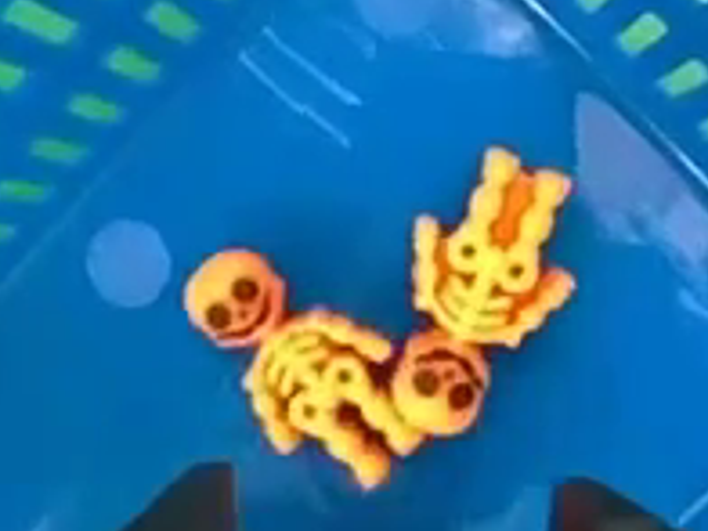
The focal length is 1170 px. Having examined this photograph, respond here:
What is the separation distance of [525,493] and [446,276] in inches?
1.15

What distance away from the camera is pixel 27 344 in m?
0.151

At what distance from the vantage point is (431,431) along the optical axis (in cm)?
14.0

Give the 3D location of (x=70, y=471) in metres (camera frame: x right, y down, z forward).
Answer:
(-0.037, 0.027, 0.152)

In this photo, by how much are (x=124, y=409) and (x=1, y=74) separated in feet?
0.175

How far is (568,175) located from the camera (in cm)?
14.3

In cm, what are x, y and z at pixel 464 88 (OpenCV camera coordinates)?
(1.3, -2.1, 14.3)

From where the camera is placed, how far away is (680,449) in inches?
5.65

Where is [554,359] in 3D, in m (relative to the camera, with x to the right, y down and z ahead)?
(0.024, 0.012, 0.144)

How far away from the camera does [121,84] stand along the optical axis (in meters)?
0.134

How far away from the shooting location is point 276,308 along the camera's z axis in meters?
0.143

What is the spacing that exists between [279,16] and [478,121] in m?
0.027

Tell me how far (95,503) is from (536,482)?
5.7cm

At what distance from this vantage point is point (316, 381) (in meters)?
0.140

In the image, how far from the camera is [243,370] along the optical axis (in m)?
0.148

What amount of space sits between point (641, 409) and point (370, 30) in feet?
0.184

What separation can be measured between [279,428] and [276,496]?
0.012 meters

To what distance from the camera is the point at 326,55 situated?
144mm
